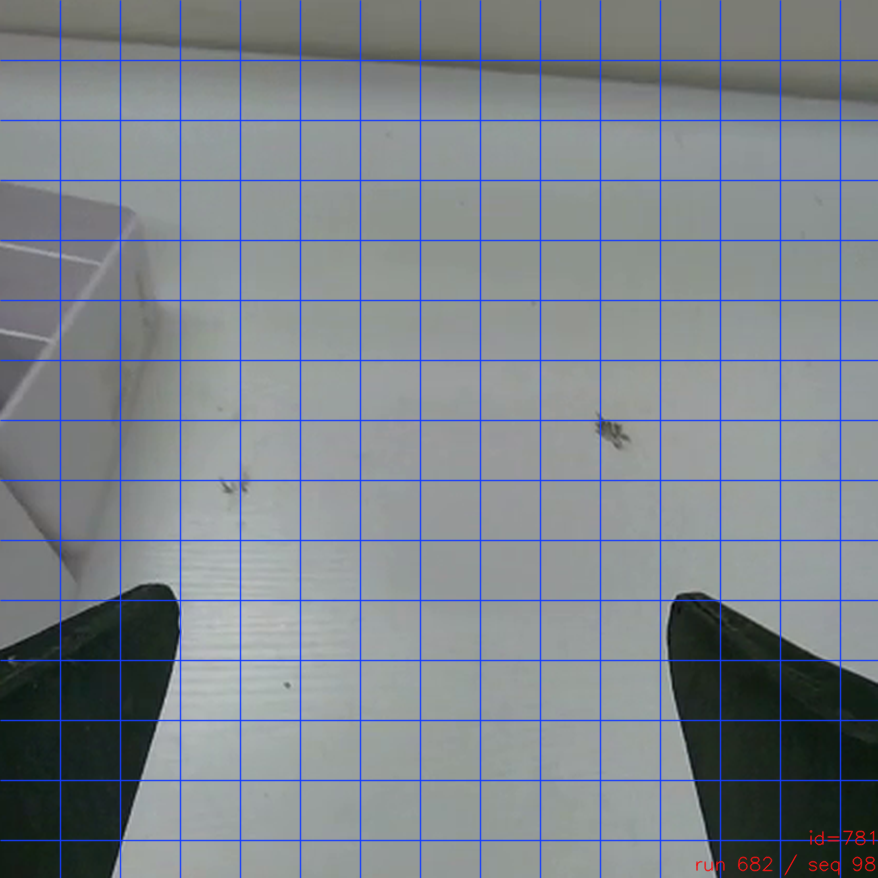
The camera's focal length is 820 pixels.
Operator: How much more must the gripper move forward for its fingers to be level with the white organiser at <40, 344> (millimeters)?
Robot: 138mm.
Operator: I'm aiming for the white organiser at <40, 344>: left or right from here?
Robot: Left.
